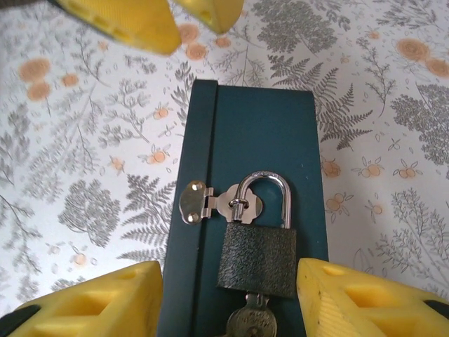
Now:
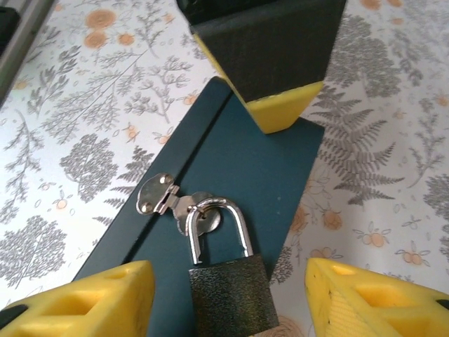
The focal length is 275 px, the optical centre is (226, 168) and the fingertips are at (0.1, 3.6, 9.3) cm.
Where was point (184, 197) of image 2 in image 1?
[221, 195]
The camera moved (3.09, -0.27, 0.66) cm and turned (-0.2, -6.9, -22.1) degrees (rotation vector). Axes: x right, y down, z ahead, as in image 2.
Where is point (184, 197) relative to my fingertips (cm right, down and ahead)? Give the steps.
In image 1: (221, 195)
Lens distortion: small
With the camera's turn undone = (221, 195) rotated by (0.2, 6.9, 22.1) degrees = (244, 197)
Shift in x = 244 - 184 = 60 px
Pixels from centre = 244 - 226 = 18 px
Depth = (focal length · move right - pixels from centre · move ahead) / shift = (275 · 3.09 - 18 · 0.66) / 60 = (849.75 - 11.88) / 60 = 837.87 / 60 = 14.0 cm
Right of the camera = (x - centre x) · depth / focal length = (184 - 226) · 14.0 / 275 = -2.1 cm
Down from the camera = (y - centre y) · depth / focal length = (197 - 168) · 14.0 / 275 = 1.5 cm
From the fingertips = (right, down, depth) - fingertips = (-2.1, 1.5, 14.0) - (0.1, 3.6, 9.3) = (-2.2, -2.1, 4.7) cm
If I closed now, would that point be between the fingertips? no
